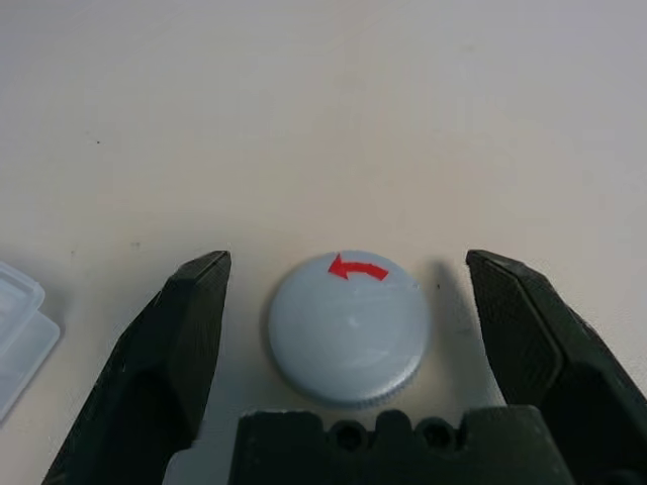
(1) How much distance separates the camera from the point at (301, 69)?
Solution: 20.6 cm
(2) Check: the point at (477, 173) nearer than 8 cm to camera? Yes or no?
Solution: No
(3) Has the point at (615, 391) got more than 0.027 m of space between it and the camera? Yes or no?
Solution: Yes
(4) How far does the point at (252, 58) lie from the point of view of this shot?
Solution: 21.8 cm
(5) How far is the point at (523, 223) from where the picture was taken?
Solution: 13.6 cm
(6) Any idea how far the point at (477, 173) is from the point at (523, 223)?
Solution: 2.7 cm
